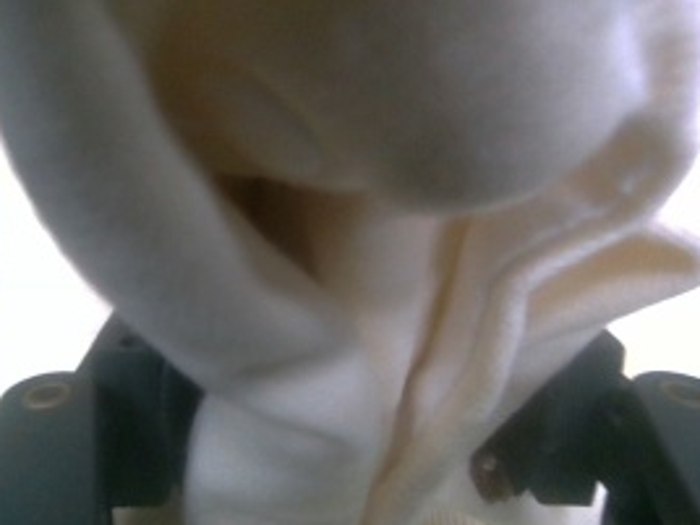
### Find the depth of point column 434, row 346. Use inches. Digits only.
2.9

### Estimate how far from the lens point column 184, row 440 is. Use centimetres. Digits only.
7.2

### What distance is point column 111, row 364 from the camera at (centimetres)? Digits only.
7.1

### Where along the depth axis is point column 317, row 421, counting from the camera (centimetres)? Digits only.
6.8

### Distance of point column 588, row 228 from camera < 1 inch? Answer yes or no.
No.

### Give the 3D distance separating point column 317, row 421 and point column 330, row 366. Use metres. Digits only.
0.007

